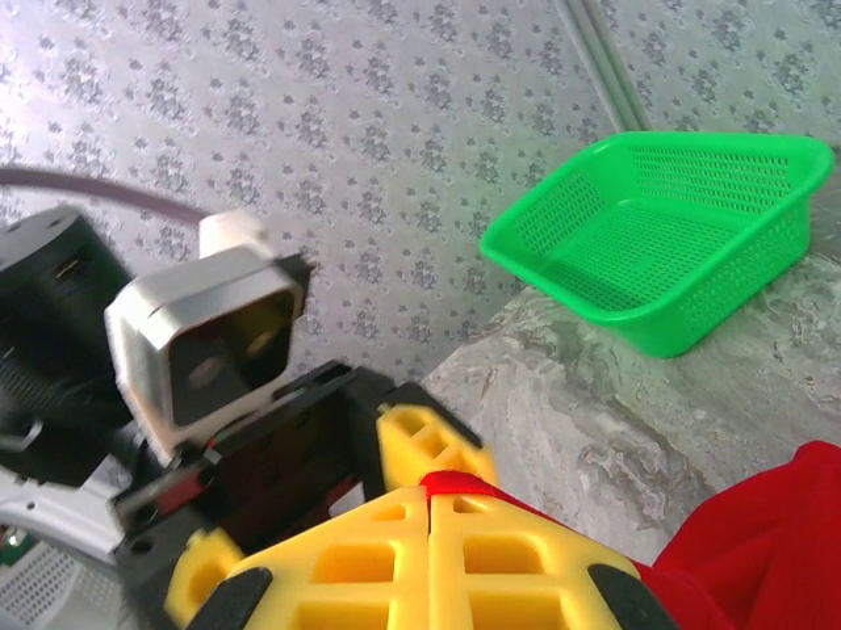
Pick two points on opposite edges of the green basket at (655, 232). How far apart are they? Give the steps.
Actual size ≈ 26.3 cm
Edge pixels: (567, 305), (773, 135)
Size in pixels = √((773 − 567)² + (305 − 135)²) = 267 px
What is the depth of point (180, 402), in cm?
14.8
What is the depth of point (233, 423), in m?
0.180
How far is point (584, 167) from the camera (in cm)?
74.8
